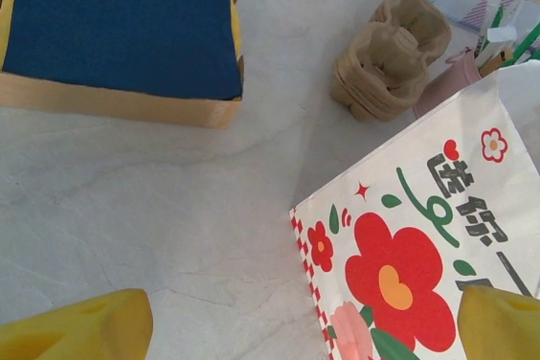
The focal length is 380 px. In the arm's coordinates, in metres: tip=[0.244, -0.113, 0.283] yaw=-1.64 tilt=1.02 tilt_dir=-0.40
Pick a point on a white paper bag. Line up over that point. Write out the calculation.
White paper bag: pixel (421, 251)
Spot straight below the gripper: (151, 347)
Error right in the picture ~ 0.137 m
Error up in the picture ~ 0.053 m
Picture right, in the arm's axes = (cos(yaw), sin(yaw)) = (cos(-1.64), sin(-1.64)) = (-0.069, -0.998)
Picture up, in the arm's axes = (-sin(yaw), cos(yaw)) = (0.998, -0.069)
Move = error right * picture right + error up * picture up = 0.137 * (-0.069, -0.998) + 0.053 * (0.998, -0.069) = (0.043, -0.140) m
New position = tip + move = (0.244, -0.113) + (0.043, -0.140) = (0.287, -0.253) m
Distance to move = sqrt(0.043**2 + (-0.140)**2) = 0.146 m
Lined up already (within 0.02 m)? 0.146 >= 0.02, so no
